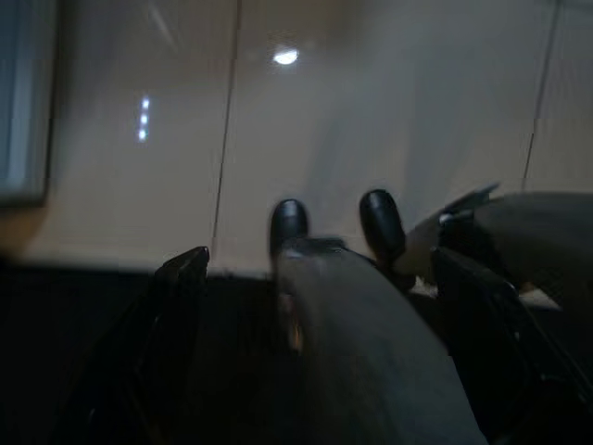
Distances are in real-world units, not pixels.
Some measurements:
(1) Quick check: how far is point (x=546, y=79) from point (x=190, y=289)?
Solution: I get 86.7 cm.
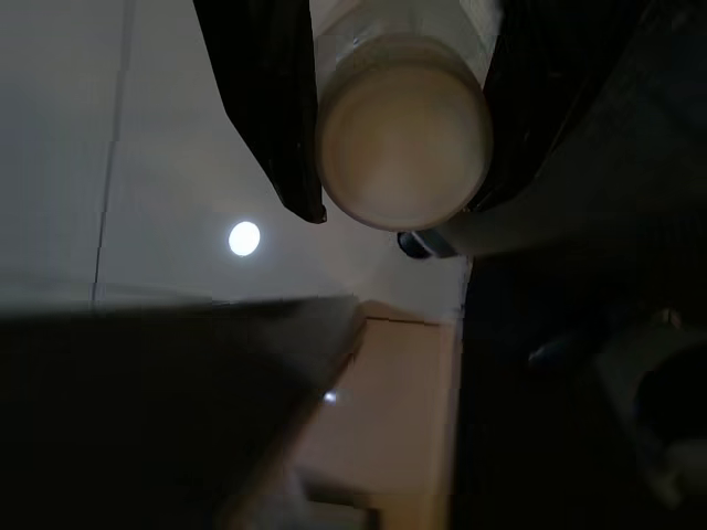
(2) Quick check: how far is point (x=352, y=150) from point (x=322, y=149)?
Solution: I get 0.6 cm.
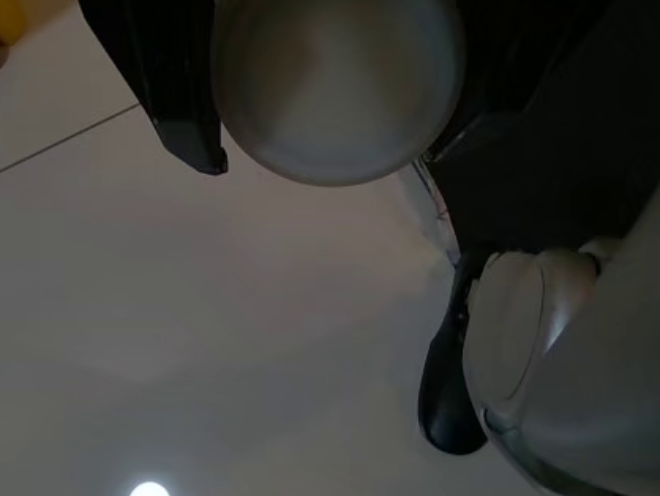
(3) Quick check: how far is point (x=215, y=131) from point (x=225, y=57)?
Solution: I get 1.2 cm.
